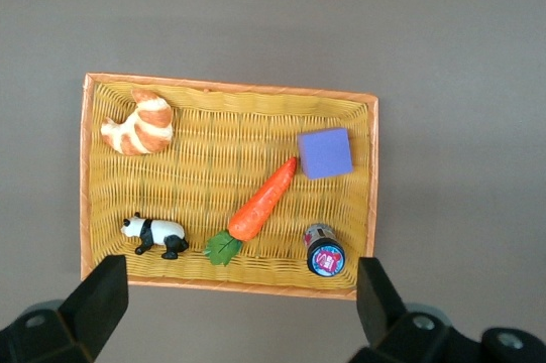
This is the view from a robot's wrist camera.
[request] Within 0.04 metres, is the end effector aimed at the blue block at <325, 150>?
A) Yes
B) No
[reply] B) No
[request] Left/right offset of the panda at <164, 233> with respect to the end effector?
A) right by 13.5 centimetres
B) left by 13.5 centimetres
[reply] B) left by 13.5 centimetres
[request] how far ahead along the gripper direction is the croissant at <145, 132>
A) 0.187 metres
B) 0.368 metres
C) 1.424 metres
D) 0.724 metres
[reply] B) 0.368 metres
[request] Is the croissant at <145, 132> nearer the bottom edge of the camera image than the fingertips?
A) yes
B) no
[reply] B) no
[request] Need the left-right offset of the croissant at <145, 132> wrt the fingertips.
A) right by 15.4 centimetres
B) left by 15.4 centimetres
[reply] B) left by 15.4 centimetres
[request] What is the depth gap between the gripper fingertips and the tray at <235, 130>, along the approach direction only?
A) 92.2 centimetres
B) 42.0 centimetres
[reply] B) 42.0 centimetres
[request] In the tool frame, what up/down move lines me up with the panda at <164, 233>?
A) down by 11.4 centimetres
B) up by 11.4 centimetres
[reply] A) down by 11.4 centimetres
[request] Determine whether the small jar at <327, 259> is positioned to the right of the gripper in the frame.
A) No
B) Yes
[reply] B) Yes
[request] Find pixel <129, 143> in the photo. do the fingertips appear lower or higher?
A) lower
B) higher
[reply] A) lower
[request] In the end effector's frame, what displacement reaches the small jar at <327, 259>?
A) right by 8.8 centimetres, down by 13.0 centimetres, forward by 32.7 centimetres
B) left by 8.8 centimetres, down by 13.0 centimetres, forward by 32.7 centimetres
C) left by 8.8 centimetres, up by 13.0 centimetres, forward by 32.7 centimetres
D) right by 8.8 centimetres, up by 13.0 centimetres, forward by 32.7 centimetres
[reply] A) right by 8.8 centimetres, down by 13.0 centimetres, forward by 32.7 centimetres
